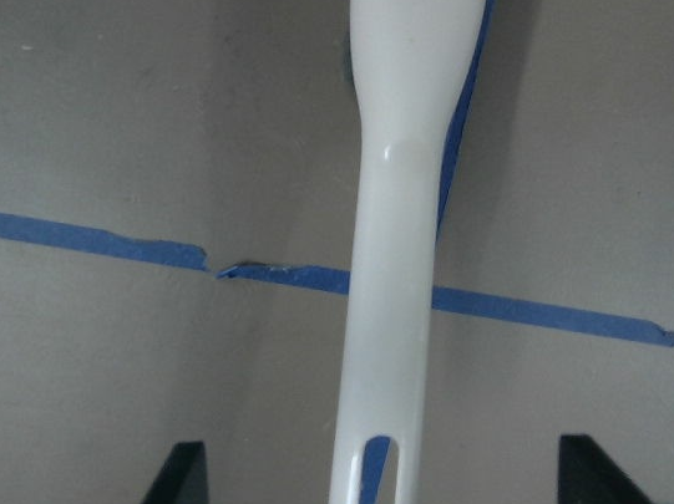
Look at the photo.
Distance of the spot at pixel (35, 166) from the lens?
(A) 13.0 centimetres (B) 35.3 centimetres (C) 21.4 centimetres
C
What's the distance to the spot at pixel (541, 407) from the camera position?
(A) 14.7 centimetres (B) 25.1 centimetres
B
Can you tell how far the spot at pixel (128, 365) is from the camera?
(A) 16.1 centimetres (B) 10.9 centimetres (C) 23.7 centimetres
C
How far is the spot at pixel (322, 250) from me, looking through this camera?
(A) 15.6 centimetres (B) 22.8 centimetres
B
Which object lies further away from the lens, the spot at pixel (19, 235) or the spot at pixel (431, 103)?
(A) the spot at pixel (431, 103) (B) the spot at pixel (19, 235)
B
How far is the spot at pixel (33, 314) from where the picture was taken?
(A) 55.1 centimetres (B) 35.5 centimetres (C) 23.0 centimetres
C
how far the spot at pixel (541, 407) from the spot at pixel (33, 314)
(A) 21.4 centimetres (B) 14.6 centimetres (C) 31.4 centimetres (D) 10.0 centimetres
A
